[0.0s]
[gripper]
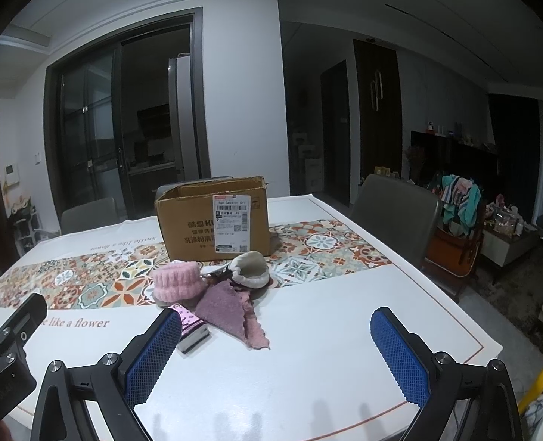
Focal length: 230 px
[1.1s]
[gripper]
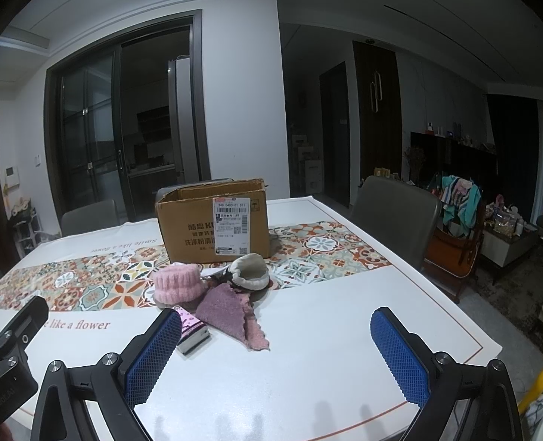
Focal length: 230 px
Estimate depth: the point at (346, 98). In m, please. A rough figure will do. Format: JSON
{"result_m": 2.67}
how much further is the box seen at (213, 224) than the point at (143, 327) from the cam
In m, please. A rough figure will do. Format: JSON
{"result_m": 0.15}
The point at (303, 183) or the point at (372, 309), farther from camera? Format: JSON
{"result": "point at (303, 183)"}
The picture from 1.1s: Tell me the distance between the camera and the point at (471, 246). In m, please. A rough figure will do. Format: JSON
{"result_m": 1.03}
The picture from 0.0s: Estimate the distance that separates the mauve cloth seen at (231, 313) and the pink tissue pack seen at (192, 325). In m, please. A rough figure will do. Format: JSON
{"result_m": 0.06}
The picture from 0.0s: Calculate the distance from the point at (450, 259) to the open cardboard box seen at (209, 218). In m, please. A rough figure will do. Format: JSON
{"result_m": 1.51}
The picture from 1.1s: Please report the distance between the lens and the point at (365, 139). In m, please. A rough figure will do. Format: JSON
{"result_m": 2.49}
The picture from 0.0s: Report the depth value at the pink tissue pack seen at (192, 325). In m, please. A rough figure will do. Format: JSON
{"result_m": 0.27}
